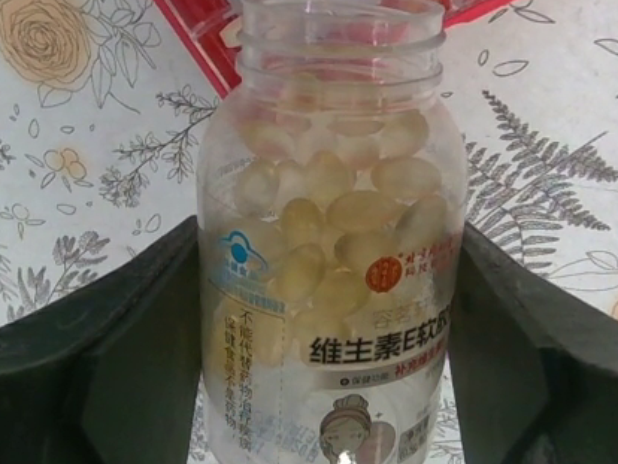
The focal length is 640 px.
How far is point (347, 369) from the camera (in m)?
0.106
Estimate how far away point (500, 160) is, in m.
0.202
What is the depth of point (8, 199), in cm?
26.5
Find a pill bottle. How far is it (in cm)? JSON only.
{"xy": [330, 170], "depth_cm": 9.8}
